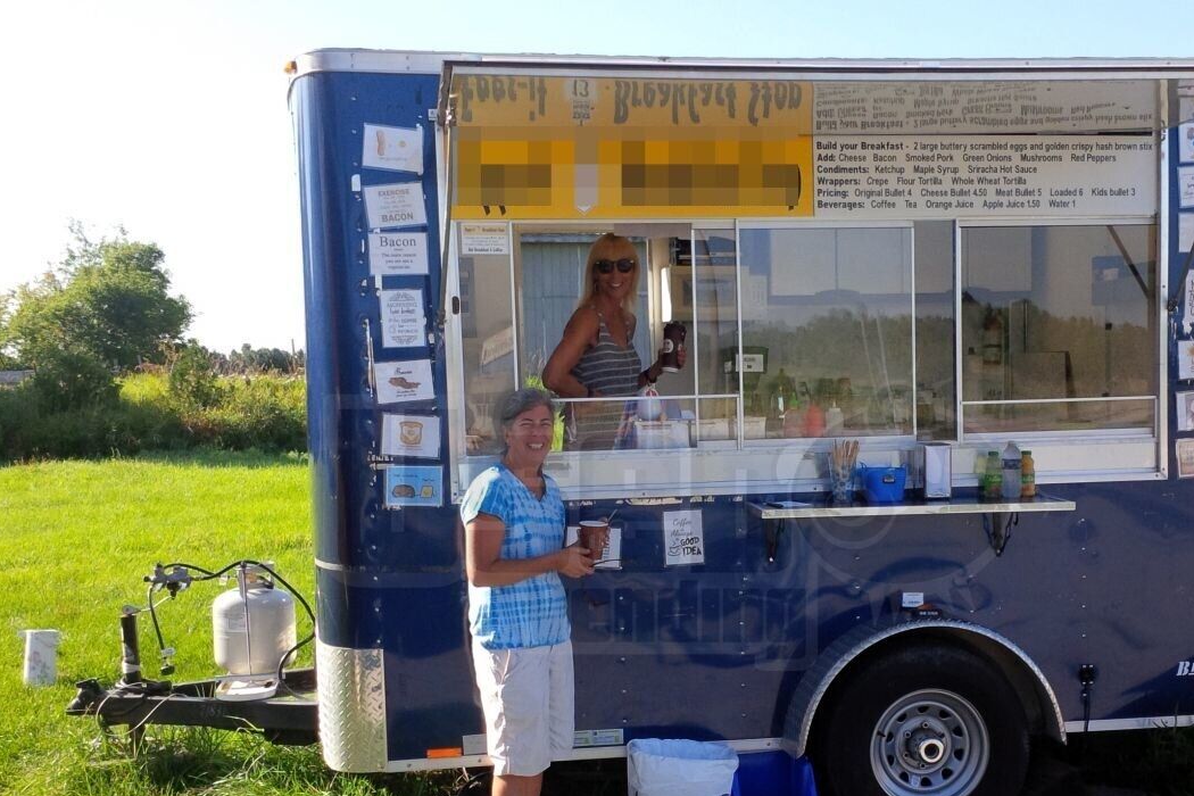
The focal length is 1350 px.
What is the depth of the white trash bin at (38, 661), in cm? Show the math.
Opposite edges: (40, 629), (40, 686)
Physical size ≈ 27.5 cm
Size in the image = 686 − 629 = 57 px
Distance from the camera = focal length × physical size / size in the image = 1350 × 27.5 / 57 = 651.3 cm
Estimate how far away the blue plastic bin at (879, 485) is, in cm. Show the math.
Opposite edges: (857, 481), (907, 481)
Physical size ≈ 17.5 cm
Size in the image = 907 − 857 = 50 px
Distance from the camera = focal length × physical size / size in the image = 1350 × 17.5 / 50 = 472.5 cm
